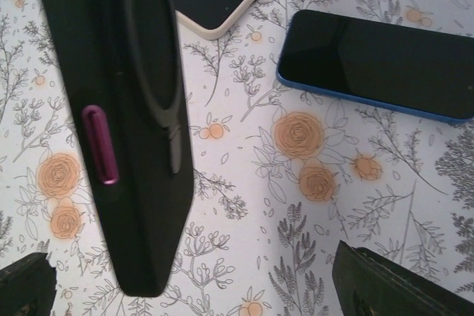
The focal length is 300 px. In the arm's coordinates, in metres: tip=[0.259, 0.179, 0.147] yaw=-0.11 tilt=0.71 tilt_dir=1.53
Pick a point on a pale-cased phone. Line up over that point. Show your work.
Pale-cased phone: pixel (214, 9)
Where the gripper would land: (214, 252)
Gap right in the image ≈ 0.006 m
Gap up in the image ≈ 0.205 m
Image right, in the arm's axes = (cos(yaw), sin(yaw)) = (cos(-0.11), sin(-0.11)) = (0.994, -0.110)
Image up, in the arm's axes = (-sin(yaw), cos(yaw)) = (0.110, 0.994)
Move = gap right × image right + gap up × image up = 0.006 × (0.994, -0.110) + 0.205 × (0.110, 0.994) = (0.029, 0.203) m
Goal = tip + move = (0.259, 0.179) + (0.029, 0.203) = (0.288, 0.382) m
Distance to move = √(0.029² + 0.203²) = 0.205 m
Already lined up (within 0.02 m)? 0.205 ≥ 0.02, so no
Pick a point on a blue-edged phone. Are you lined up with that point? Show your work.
Blue-edged phone: pixel (380, 62)
Where the gripper would land: (214, 252)
Gap right in the image ≈ 0.135 m
Gap up in the image ≈ 0.144 m
Image right, in the arm's axes = (cos(yaw), sin(yaw)) = (cos(-0.11), sin(-0.11)) = (0.994, -0.110)
Image up, in the arm's axes = (-sin(yaw), cos(yaw)) = (0.110, 0.994)
Move = gap right × image right + gap up × image up = 0.135 × (0.994, -0.110) + 0.144 × (0.110, 0.994) = (0.150, 0.128) m
Goal = tip + move = (0.259, 0.179) + (0.150, 0.128) = (0.409, 0.307) m
Distance to move = √(0.150² + 0.128²) = 0.197 m
Lined up (within 0.02 m)? 0.197 ≥ 0.02, so no
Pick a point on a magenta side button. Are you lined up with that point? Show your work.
Magenta side button: pixel (100, 143)
Where the gripper would land: (214, 252)
Gap right in the image ≈ -0.019 m
Gap up in the image ≈ 0.030 m
Image right, in the arm's axes = (cos(yaw), sin(yaw)) = (cos(-0.11), sin(-0.11)) = (0.994, -0.110)
Image up, in the arm's axes = (-sin(yaw), cos(yaw)) = (0.110, 0.994)
Move = gap right × image right + gap up × image up = -0.019 × (0.994, -0.110) + 0.030 × (0.110, 0.994) = (-0.016, 0.032) m
Goal = tip + move = (0.259, 0.179) + (-0.016, 0.032) = (0.243, 0.211) m
Distance to move = √((-0.016)² + 0.032²) = 0.036 m
Lined up (within 0.02 m)? 0.036 ≥ 0.02, so no
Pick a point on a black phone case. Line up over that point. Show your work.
Black phone case: pixel (133, 129)
Where the gripper would land: (214, 252)
Gap right in the image ≈ -0.013 m
Gap up in the image ≈ 0.034 m
Image right, in the arm's axes = (cos(yaw), sin(yaw)) = (cos(-0.11), sin(-0.11)) = (0.994, -0.110)
Image up, in the arm's axes = (-sin(yaw), cos(yaw)) = (0.110, 0.994)
Move = gap right × image right + gap up × image up = -0.013 × (0.994, -0.110) + 0.034 × (0.110, 0.994) = (-0.009, 0.035) m
Goal = tip + move = (0.259, 0.179) + (-0.009, 0.035) = (0.250, 0.214) m
Distance to move = √((-0.009)² + 0.035²) = 0.036 m
Already lined up (within 0.02 m)? 0.036 ≥ 0.02, so no
